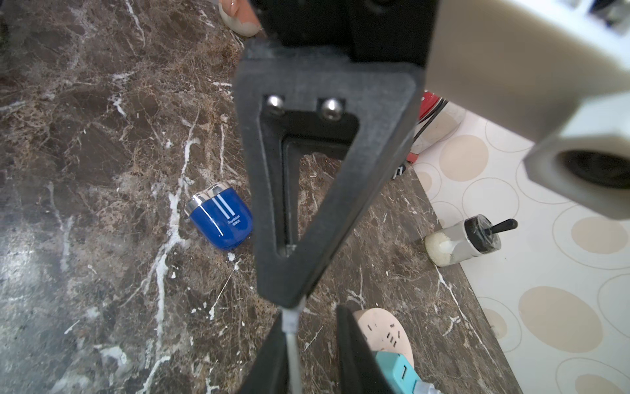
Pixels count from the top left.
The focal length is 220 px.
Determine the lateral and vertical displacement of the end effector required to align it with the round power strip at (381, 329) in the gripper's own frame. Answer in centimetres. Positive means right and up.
8.5, -18.0
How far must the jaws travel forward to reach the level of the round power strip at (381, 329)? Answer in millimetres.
120
